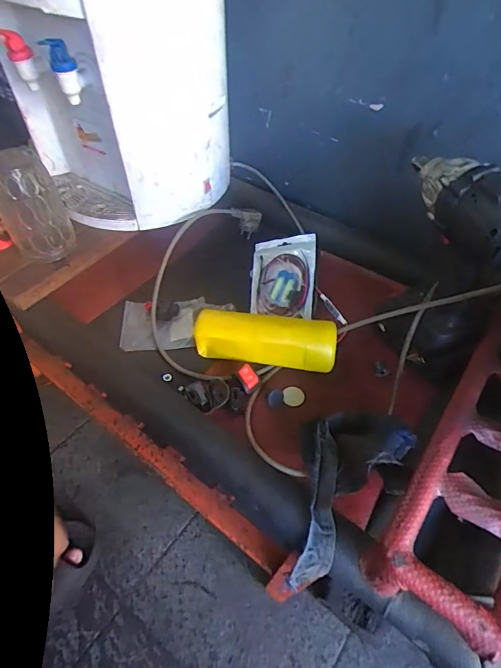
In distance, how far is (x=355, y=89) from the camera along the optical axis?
0.527 m

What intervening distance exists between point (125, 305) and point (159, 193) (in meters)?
0.164

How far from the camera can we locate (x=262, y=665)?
23.47 inches

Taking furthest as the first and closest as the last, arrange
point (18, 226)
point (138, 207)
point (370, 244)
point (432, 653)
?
point (370, 244) > point (138, 207) > point (18, 226) > point (432, 653)

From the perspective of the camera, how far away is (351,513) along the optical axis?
1.312 ft

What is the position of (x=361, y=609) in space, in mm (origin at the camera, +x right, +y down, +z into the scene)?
(159, 395, 595)

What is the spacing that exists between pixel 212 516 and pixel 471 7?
0.682m

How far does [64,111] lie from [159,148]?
16.2 centimetres

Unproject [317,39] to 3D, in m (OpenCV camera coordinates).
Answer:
(0.093, -0.408, 0.548)

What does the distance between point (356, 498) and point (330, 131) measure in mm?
497

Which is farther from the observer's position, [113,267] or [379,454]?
[113,267]

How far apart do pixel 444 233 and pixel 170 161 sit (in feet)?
1.153

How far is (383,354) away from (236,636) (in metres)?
0.474

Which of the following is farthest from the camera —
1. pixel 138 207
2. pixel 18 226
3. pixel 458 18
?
pixel 138 207

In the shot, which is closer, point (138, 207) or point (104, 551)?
point (138, 207)

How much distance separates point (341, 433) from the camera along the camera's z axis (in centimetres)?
43.7

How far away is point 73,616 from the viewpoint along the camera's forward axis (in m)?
0.624

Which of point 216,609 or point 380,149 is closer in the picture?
point 380,149

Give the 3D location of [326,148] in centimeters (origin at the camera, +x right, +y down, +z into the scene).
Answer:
(11.6, -28.5, 61.2)

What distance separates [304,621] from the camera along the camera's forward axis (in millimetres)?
628

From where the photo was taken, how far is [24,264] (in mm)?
530

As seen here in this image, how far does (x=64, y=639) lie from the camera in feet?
1.991

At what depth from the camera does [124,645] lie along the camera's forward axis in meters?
0.605
